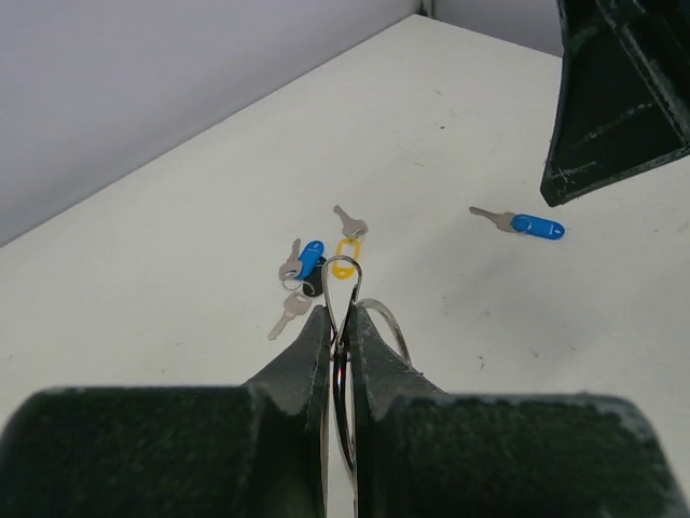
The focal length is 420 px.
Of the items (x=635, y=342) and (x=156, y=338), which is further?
(x=156, y=338)

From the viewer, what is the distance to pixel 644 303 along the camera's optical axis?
1.132ft

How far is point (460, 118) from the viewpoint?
53.0 cm

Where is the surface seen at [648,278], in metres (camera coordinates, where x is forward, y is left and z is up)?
(0.358, -0.260, -0.013)

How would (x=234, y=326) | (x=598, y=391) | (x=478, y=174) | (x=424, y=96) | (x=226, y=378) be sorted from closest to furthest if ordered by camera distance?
(x=598, y=391), (x=226, y=378), (x=234, y=326), (x=478, y=174), (x=424, y=96)

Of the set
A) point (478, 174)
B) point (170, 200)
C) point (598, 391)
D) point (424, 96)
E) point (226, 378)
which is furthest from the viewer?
point (424, 96)

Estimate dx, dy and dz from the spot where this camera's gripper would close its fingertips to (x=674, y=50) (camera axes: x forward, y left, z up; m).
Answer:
(0.007, -0.122, 0.097)

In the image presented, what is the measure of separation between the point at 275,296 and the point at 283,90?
14.76 inches

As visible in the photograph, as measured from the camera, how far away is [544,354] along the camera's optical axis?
13.07 inches

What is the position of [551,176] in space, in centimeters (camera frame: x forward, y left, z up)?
(21.9, -10.7, 4.5)

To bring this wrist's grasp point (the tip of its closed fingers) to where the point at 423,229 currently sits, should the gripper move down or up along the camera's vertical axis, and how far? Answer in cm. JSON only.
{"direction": "up", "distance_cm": 5.2}

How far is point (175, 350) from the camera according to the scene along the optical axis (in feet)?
1.264

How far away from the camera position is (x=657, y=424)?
0.290 meters

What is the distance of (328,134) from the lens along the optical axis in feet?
1.808

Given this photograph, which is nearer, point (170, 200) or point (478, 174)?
point (478, 174)

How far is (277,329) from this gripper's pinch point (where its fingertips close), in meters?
0.244

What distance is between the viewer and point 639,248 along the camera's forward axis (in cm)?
37.7

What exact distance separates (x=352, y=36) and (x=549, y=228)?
497mm

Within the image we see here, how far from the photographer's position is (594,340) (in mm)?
333

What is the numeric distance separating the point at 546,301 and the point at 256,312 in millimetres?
259

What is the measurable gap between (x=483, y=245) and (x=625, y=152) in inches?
8.87

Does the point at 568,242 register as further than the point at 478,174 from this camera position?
No

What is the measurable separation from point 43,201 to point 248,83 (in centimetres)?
32.4

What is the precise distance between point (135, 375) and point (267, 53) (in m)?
0.491

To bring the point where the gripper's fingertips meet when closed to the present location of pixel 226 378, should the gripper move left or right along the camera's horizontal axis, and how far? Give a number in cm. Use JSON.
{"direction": "left", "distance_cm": 10.1}

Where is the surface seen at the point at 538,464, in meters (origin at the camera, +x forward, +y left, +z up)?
(0.031, -0.014, -0.015)

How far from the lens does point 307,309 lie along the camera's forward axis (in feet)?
1.278
